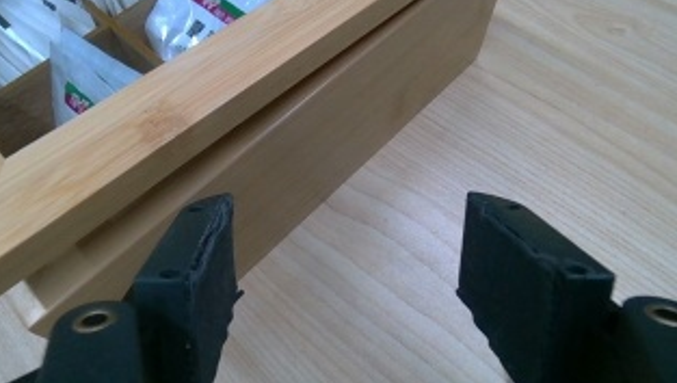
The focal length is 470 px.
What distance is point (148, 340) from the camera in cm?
6.8

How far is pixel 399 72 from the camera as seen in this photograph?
193mm

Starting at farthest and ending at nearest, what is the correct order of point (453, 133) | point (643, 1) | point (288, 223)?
point (643, 1)
point (453, 133)
point (288, 223)

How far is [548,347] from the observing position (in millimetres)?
74

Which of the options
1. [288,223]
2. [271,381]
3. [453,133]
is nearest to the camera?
[271,381]

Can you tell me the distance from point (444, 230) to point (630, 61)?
0.486 feet

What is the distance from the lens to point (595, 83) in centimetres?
25.2

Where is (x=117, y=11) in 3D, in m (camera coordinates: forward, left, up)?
(0.179, 0.087, 0.070)

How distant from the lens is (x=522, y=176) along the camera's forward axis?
0.225 m

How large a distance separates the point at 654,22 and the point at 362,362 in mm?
251

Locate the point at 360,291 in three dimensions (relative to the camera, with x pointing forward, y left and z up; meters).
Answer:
(0.196, -0.009, -0.041)

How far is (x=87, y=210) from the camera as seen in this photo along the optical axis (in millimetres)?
111

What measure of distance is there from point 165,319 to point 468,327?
0.148m

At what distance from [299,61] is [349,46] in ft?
0.097

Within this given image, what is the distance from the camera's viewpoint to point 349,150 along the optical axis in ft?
0.664

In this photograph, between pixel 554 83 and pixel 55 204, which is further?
pixel 554 83

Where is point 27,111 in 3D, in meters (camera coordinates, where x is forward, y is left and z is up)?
(0.161, 0.112, 0.029)

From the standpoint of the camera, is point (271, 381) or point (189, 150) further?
point (271, 381)

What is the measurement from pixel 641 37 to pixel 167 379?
0.982 ft

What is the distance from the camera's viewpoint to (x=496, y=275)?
8.8 centimetres

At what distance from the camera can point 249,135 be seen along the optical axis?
143 millimetres

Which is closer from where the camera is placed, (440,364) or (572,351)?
(572,351)

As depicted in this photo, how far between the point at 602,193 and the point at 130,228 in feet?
0.656
